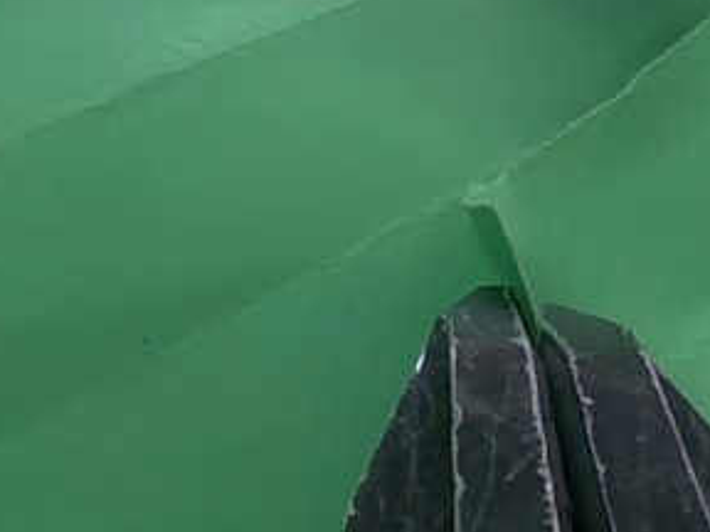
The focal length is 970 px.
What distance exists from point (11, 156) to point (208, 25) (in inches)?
1.36

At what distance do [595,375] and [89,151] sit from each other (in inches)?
3.21

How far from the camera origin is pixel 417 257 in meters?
0.12

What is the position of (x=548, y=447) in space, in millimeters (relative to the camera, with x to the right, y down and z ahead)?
(14, 13, 69)

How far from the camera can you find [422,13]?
5.83 inches

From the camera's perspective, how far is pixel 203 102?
0.14 metres

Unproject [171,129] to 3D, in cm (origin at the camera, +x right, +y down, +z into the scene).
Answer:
(-2.5, -1.9, 13.4)

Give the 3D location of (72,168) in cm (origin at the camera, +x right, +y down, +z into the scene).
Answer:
(-3.7, -1.3, 13.0)

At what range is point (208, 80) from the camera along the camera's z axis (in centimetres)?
13.8

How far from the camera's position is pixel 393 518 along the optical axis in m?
0.07

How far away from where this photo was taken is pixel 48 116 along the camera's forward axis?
0.443 feet

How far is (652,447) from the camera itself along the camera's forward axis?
68mm

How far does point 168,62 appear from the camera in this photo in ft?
0.46

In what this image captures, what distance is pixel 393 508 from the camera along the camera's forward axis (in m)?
0.07
